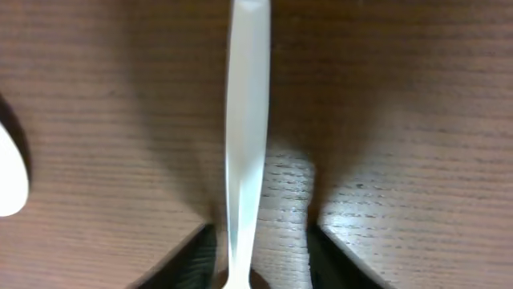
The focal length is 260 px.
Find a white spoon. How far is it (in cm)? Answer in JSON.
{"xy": [248, 63], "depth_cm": 6.2}
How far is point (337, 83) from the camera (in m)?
0.066
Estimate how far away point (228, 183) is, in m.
0.083
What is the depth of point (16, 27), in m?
0.065
